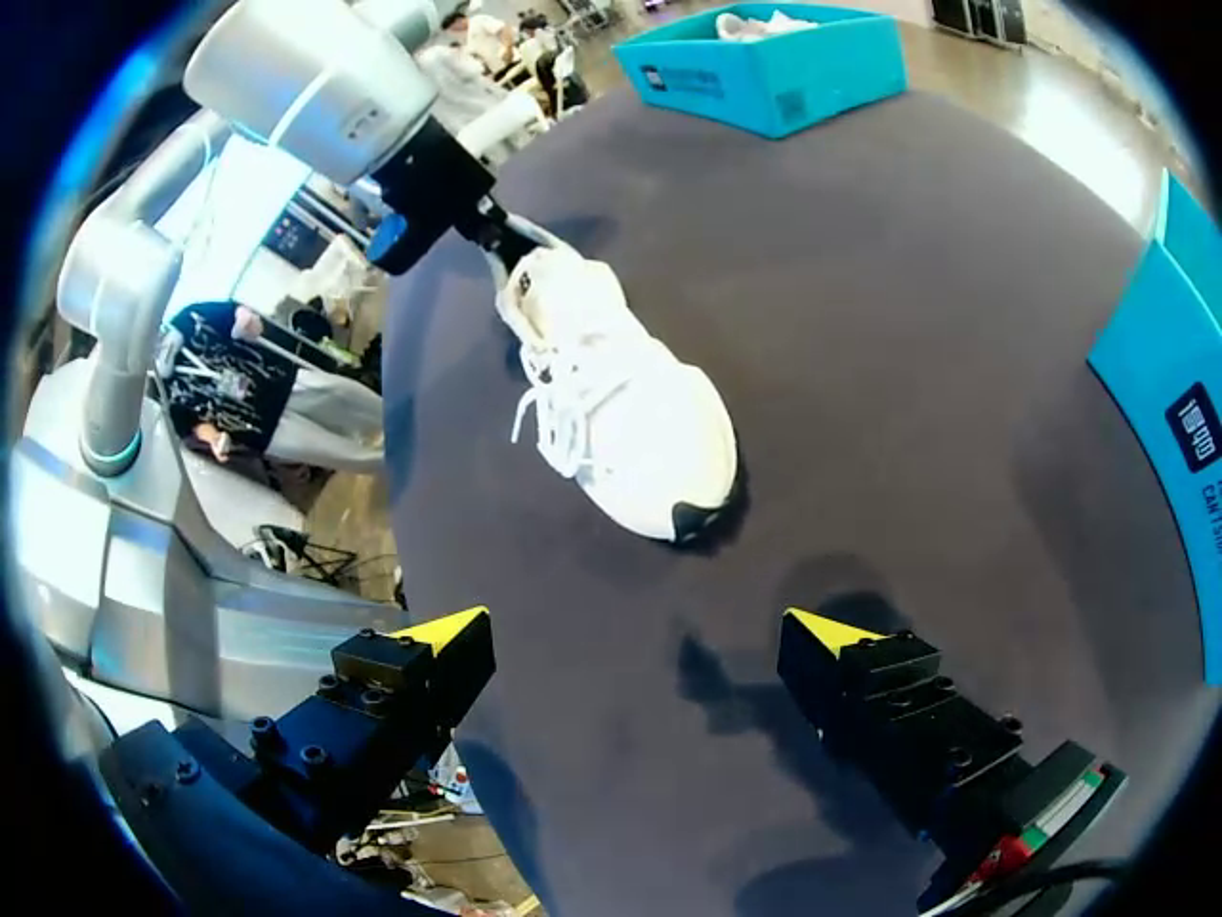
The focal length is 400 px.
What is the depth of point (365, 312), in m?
2.973
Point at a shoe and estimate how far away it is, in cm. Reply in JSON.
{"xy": [634, 425], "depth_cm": 21.8}
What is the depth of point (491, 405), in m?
0.385
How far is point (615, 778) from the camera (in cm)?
22.5
